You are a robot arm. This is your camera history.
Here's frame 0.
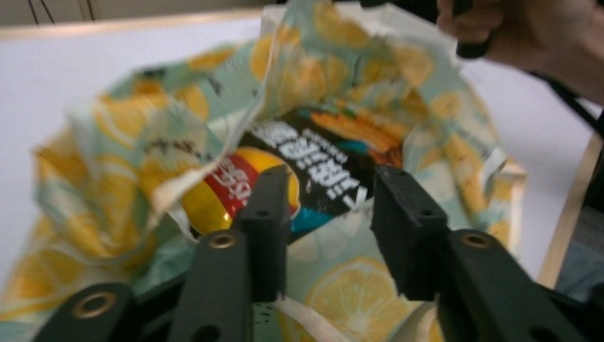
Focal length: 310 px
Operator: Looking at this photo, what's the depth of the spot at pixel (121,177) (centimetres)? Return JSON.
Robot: {"answer_cm": 12.1}
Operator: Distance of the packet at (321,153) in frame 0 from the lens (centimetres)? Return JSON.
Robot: {"answer_cm": 18.1}
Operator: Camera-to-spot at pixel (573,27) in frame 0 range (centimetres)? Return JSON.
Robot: {"answer_cm": 21.2}
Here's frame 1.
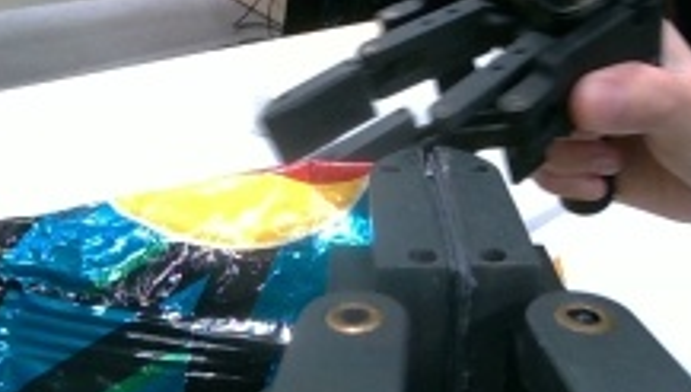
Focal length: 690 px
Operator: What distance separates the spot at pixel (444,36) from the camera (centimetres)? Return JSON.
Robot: {"answer_cm": 25.2}
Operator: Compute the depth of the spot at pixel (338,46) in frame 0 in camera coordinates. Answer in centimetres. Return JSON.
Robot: {"answer_cm": 23.3}
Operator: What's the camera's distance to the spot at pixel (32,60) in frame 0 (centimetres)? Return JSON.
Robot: {"answer_cm": 30.6}
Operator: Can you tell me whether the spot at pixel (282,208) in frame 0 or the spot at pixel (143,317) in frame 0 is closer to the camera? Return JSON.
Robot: {"answer": "spot at pixel (143,317) in frame 0"}
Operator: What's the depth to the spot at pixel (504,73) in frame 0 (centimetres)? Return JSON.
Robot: {"answer_cm": 57.7}
